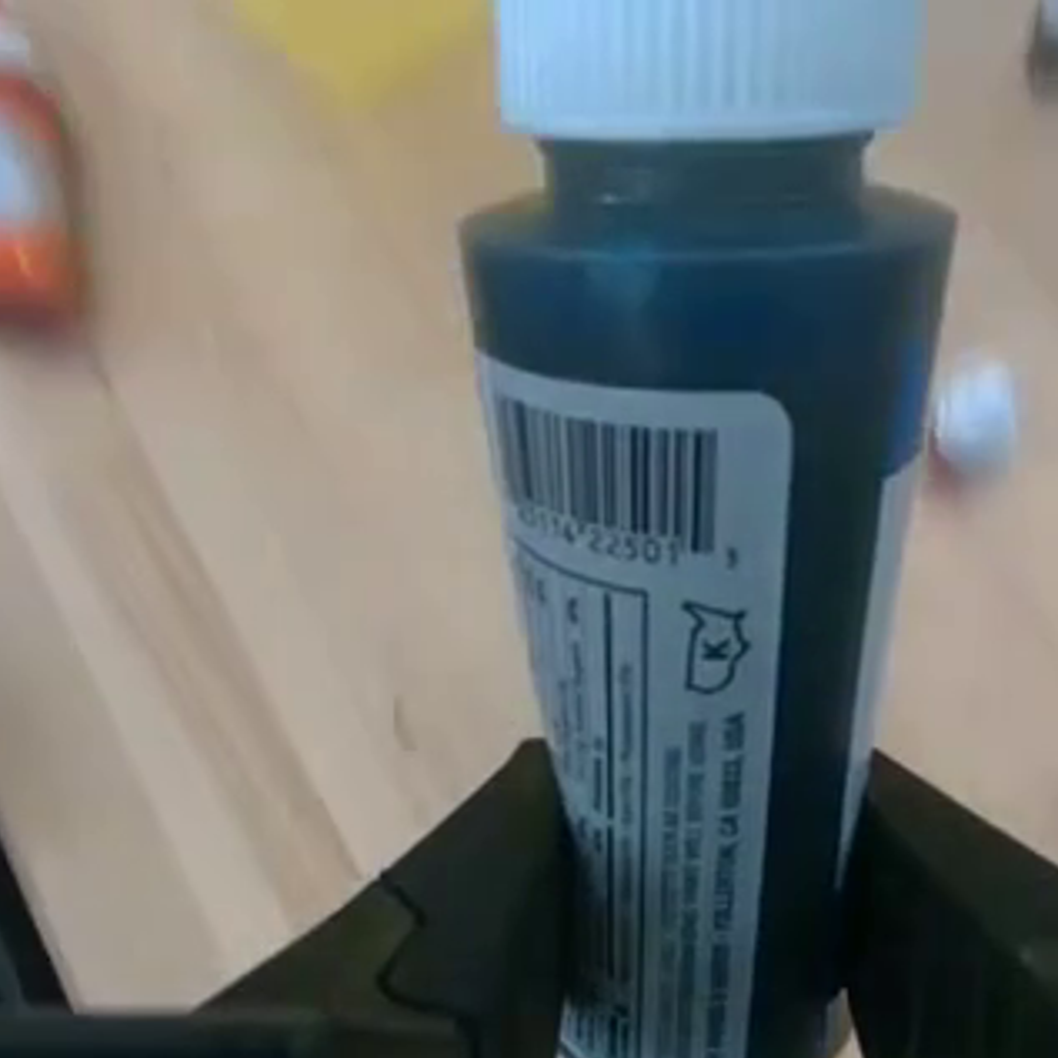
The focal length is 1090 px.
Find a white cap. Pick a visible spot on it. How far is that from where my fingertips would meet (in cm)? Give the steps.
Where the fingertips would meet: at (708, 779), depth ~ 10.9 cm
White cap: at (625, 68), depth ~ 5.7 cm
Forward = object depth - fingertip depth = 5.7 - 10.9 = -5.2 cm
Right of the fingertips ~ -0.9 cm
Down from the fingertips ~ -4.6 cm
Distance = sqrt(forward**2 + right**2 + down**2) = sqrt((-5.2)**2 + (-0.9)**2 + (-4.6)**2) = 7.0 cm
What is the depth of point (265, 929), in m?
0.29
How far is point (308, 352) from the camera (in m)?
0.32
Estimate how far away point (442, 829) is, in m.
0.08
